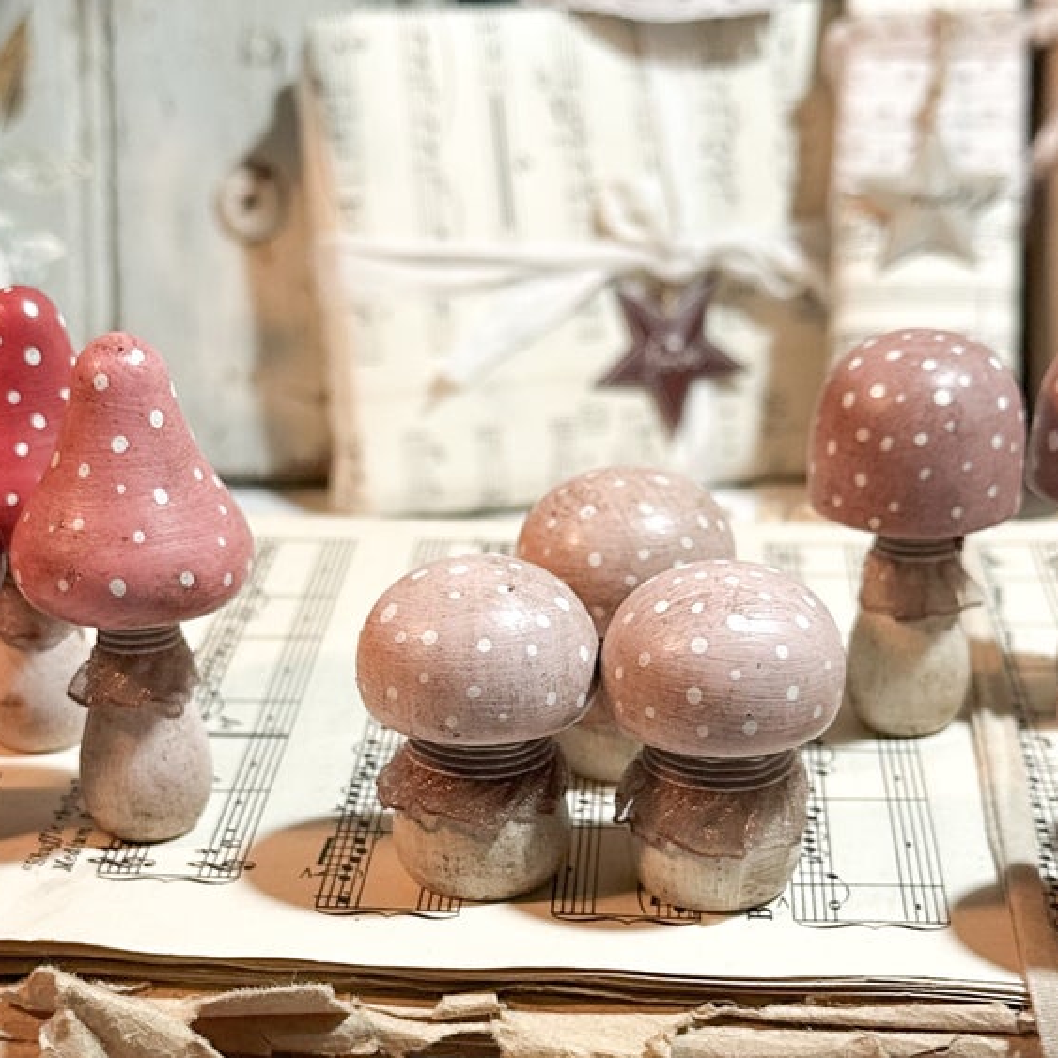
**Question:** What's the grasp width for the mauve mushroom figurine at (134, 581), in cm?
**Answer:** 3.6 centimeters

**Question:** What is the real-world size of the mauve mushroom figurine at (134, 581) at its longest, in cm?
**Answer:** 8.0 centimeters

